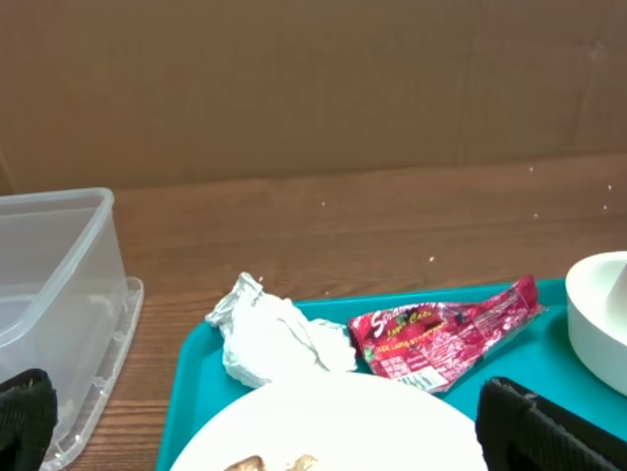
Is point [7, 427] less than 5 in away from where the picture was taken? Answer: Yes
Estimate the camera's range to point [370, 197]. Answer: Roughly 54.7 cm from the viewpoint.
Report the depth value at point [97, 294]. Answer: It's roughly 31.1 cm from the lens.
